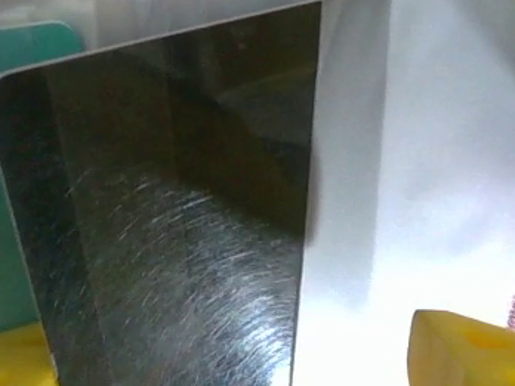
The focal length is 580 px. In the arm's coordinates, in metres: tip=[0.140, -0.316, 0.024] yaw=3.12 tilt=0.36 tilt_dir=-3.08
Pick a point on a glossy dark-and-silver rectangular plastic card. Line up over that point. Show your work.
Glossy dark-and-silver rectangular plastic card: at (169, 241)
Where the gripper would land: (258, 342)
Error right in the picture ~ -0.014 m
Error up in the picture ~ 0.026 m
Picture right, in the arm's axes = (cos(yaw), sin(yaw)) = (cos(3.12), sin(3.12)) = (-1.000, 0.022)
Picture up, in the arm's axes = (-sin(yaw), cos(yaw)) = (-0.022, -1.000)
Move = error right * picture right + error up * picture up = -0.014 * (-1.000, 0.022) + 0.026 * (-0.022, -1.000) = (0.013, -0.026) m
Goal = tip + move = (0.140, -0.316) + (0.013, -0.026) = (0.153, -0.342) m
Distance to move = sqrt(0.013**2 + (-0.026)**2) = 0.029 m
Lined up before the move (within 0.02 m)? 0.029 >= 0.02, so no
